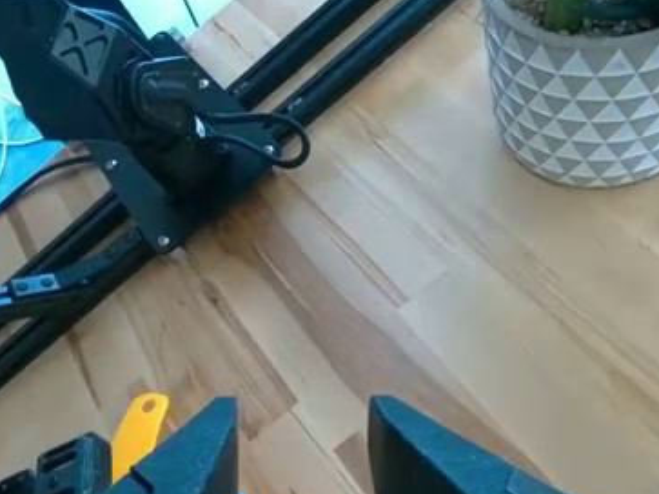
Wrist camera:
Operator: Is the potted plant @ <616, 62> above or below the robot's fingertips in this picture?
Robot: above
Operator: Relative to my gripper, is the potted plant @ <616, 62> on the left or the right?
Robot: right
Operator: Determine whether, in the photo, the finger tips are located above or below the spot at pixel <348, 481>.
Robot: above
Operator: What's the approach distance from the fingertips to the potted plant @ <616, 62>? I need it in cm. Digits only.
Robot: 20.0
